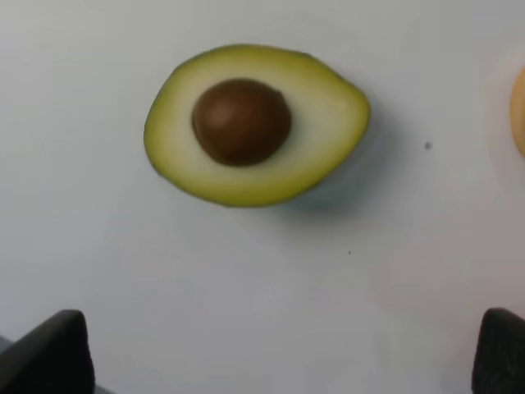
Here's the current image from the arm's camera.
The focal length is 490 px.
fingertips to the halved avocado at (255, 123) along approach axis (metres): 0.077
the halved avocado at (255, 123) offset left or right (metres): 0.006 to the left
